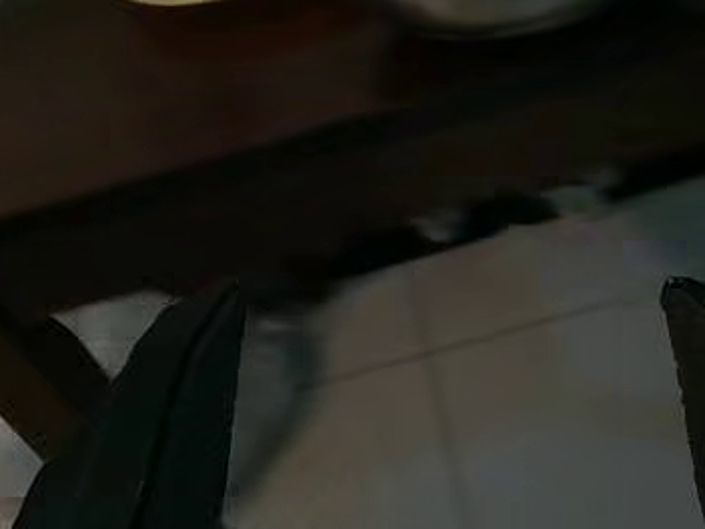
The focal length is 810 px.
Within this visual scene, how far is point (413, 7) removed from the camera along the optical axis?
26.7 centimetres

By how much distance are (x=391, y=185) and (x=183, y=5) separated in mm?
172

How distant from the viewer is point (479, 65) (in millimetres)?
288

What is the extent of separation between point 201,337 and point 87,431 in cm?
1.7

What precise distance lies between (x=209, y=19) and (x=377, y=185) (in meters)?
0.16

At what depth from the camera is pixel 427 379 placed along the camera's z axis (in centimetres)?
108.6

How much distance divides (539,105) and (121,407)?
0.23 metres

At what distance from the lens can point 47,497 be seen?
0.07 meters

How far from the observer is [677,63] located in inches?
10.84

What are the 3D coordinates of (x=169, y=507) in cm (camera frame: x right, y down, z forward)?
(-1.7, 2.3, 7.7)

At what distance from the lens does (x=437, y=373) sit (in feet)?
3.58

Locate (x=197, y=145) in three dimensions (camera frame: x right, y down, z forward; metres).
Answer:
(-0.060, -0.046, 0.312)

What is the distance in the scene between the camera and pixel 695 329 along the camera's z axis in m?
0.10

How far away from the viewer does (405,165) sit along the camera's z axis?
0.30m

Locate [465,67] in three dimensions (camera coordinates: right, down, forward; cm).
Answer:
(4.1, -7.1, 29.0)

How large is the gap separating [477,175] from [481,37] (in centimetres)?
5.2

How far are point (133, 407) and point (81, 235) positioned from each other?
257 mm

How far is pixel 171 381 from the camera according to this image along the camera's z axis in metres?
0.08
